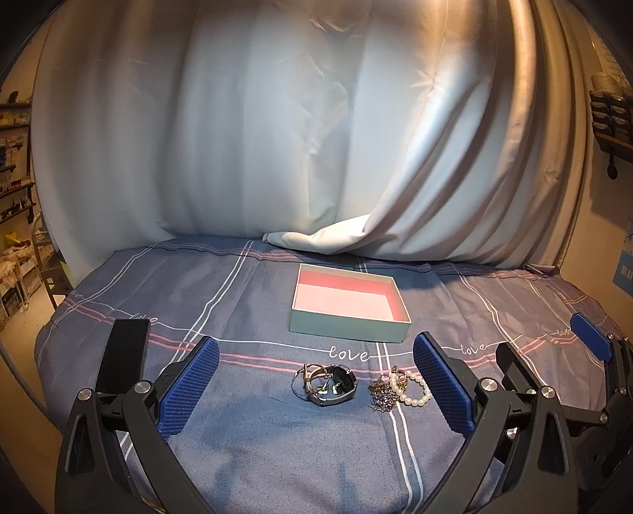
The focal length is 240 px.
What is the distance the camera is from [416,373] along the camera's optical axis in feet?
1.076

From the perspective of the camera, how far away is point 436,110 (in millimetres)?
324

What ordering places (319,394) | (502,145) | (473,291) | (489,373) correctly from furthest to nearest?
(473,291)
(502,145)
(489,373)
(319,394)

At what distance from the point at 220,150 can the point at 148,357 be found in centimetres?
43.8

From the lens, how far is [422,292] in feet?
1.757

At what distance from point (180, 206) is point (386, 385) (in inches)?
25.32

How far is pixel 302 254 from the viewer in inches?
25.26

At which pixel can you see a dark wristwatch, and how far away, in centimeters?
[325,384], 29.9 centimeters

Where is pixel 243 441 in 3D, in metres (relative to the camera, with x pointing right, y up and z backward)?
(-0.080, -0.190, -0.205)

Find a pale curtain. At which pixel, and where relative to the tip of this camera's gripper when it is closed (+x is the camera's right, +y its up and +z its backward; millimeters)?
(276, 131), offset (-85, 321, -324)

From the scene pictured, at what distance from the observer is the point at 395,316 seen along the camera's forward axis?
17.68 inches

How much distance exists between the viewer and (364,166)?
0.493 meters

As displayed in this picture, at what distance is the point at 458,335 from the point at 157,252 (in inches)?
30.20

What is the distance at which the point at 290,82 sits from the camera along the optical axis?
0.391 meters

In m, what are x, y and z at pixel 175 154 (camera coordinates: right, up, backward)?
(-0.336, 0.265, -0.462)

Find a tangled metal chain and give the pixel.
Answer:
(383,393)

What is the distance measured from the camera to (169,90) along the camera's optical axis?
359 millimetres

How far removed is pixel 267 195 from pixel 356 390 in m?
0.474

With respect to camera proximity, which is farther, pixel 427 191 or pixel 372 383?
pixel 427 191

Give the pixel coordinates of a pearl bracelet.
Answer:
(415, 390)

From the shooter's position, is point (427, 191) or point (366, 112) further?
point (427, 191)
